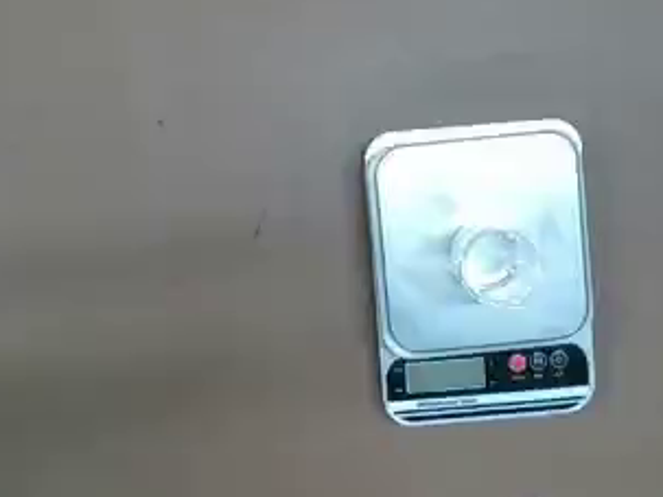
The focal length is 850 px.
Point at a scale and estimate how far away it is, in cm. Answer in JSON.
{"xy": [478, 228], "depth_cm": 56.7}
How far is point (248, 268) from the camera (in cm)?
59.8
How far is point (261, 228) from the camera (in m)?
0.595
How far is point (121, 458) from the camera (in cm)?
60.9
